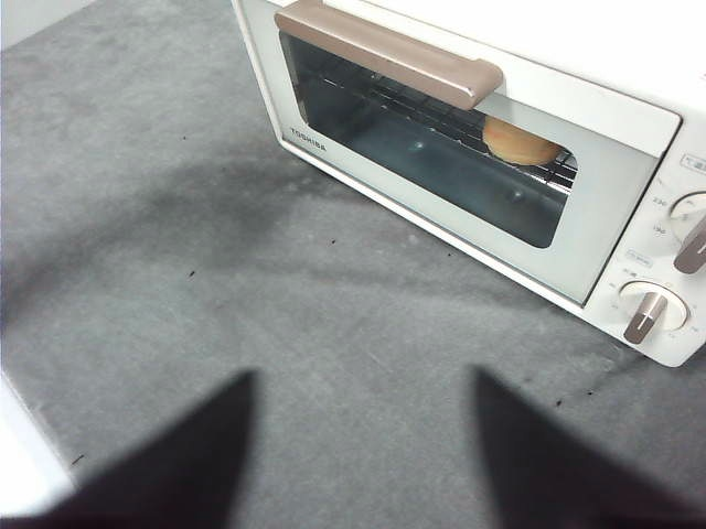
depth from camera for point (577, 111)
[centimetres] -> 22.8cm.
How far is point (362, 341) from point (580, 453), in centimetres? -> 29.5cm.
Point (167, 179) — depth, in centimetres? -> 48.8cm.
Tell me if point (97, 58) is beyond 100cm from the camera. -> No.
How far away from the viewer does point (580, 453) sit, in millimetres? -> 81mm.
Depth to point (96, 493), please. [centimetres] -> 7.2cm.
